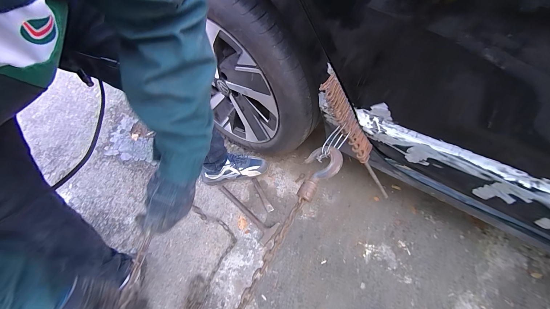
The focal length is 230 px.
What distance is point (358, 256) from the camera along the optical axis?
784 millimetres

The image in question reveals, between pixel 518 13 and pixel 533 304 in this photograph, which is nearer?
pixel 518 13

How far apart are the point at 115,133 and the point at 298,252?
3.516 ft

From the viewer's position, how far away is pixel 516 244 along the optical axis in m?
0.76

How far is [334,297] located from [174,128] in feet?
2.33

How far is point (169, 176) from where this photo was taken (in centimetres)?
37.3

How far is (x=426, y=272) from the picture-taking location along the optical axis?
0.74 meters

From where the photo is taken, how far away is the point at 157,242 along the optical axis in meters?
0.86

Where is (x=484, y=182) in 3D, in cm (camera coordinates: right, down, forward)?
(42.0, 5.6, 46.5)

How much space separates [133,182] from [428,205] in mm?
1194

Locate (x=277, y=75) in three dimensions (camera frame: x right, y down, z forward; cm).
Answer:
(0.7, -19.5, 57.6)

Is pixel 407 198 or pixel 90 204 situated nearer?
pixel 407 198

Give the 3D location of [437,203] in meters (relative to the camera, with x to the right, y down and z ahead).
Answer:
(0.594, 0.179, 0.850)

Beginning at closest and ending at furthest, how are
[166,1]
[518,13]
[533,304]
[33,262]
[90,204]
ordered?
[166,1] < [33,262] < [518,13] < [533,304] < [90,204]

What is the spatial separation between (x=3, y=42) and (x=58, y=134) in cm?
141.7

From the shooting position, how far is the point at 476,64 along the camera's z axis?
797mm

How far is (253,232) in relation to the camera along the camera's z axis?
2.801 feet

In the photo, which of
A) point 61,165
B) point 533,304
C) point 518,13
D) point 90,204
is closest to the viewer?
point 518,13

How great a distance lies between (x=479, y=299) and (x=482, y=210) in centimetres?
36.8

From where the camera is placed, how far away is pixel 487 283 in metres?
0.72

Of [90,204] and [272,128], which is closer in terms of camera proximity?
[272,128]

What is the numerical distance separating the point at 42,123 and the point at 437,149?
178.5 centimetres

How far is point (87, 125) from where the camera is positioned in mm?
1271
